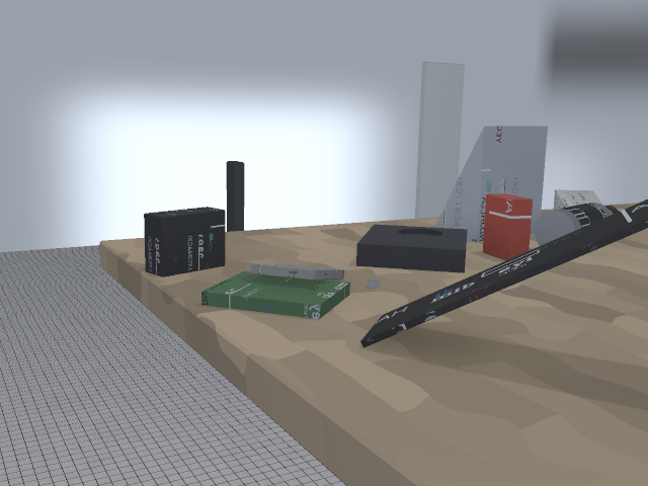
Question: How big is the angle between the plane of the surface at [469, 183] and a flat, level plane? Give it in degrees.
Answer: 90

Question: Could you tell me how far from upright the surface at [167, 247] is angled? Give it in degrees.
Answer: 0

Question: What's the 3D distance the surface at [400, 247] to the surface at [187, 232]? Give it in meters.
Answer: 0.19

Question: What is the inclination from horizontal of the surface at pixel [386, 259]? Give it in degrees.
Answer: 90

